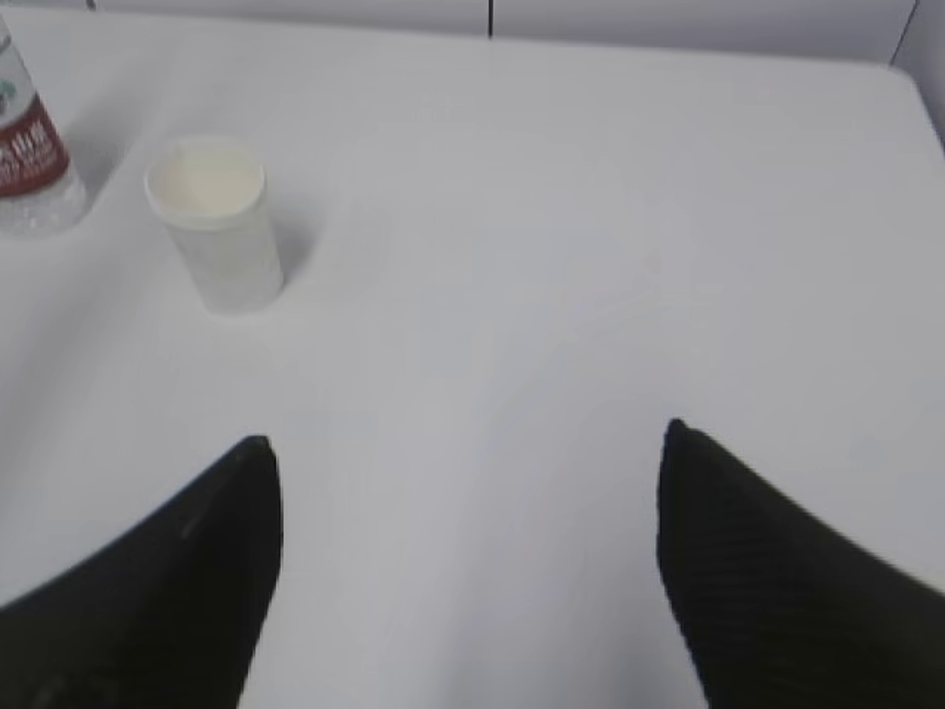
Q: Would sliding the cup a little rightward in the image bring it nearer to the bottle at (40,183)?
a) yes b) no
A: b)
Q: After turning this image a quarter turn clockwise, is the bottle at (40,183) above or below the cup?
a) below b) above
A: b)
